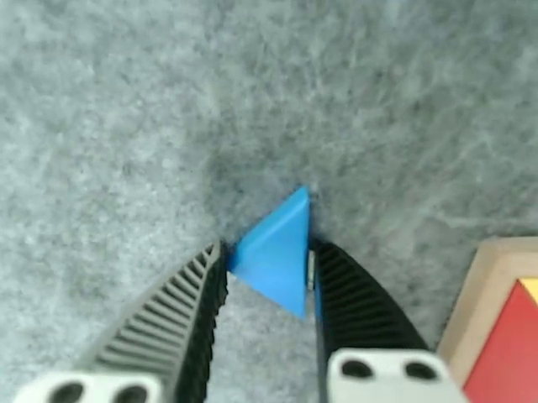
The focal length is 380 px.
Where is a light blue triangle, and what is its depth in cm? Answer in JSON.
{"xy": [276, 252], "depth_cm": 10.8}
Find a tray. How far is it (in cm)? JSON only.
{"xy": [475, 301], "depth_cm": 12.2}
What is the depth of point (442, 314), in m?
0.132
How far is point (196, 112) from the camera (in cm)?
9.6
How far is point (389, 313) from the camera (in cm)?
9.0
